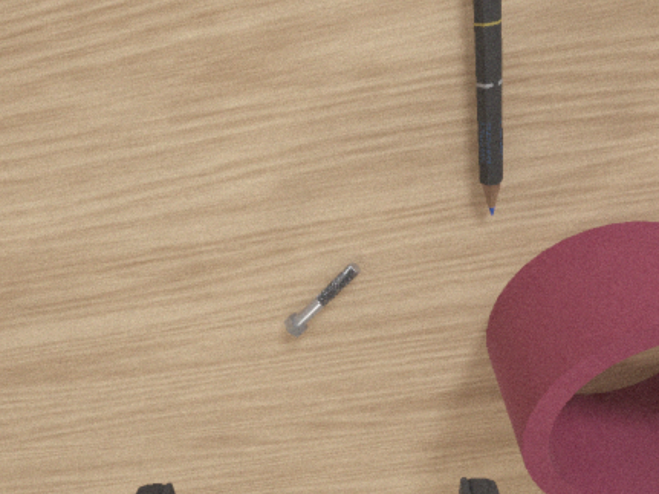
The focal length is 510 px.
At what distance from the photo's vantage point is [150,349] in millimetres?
206

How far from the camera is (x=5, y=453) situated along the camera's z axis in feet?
0.80

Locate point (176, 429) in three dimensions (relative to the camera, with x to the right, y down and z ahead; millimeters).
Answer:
(-67, 80, 231)

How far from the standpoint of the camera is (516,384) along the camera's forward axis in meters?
0.16

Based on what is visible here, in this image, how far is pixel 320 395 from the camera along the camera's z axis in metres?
0.22

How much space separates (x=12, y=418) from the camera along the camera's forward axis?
229mm

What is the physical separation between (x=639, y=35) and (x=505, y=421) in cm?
16.1

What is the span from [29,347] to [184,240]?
8.4 cm

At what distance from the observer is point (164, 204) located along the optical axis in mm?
171

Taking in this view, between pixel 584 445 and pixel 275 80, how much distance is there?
0.17 m

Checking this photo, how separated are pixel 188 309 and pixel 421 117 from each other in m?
0.11

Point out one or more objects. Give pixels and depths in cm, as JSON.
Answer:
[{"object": "pencil", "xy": [488, 65], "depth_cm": 13.6}, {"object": "bolt", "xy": [320, 300], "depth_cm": 18.3}]

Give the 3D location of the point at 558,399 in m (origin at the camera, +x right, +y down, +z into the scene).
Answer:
(0.067, 0.044, 0.147)

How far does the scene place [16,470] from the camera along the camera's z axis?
0.25 meters

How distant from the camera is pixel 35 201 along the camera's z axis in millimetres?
171
